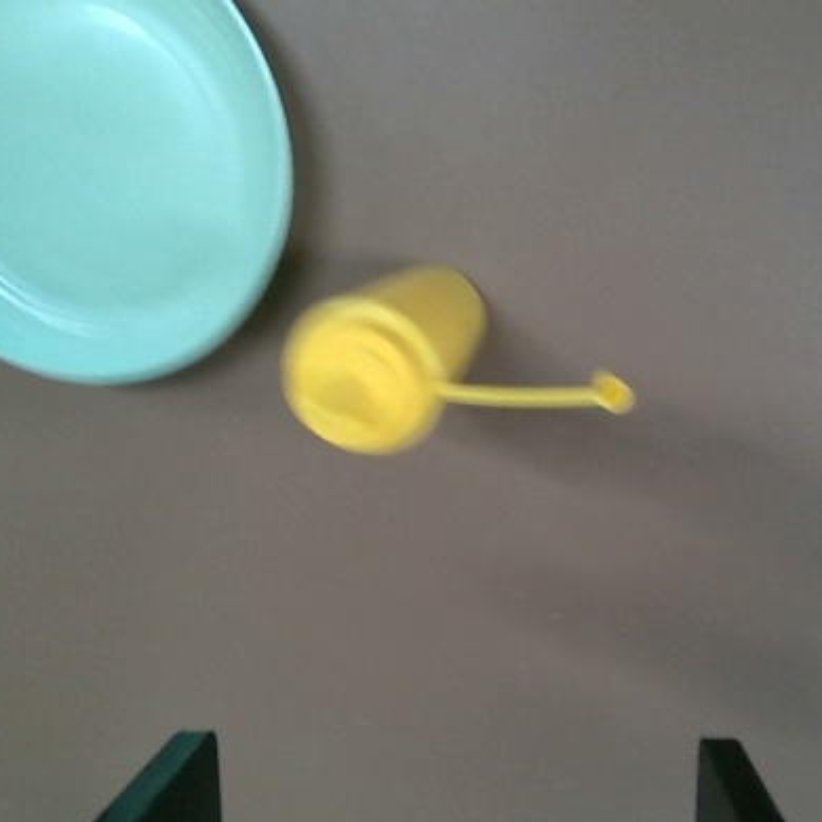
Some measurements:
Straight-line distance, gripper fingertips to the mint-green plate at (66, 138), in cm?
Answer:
34.3 centimeters
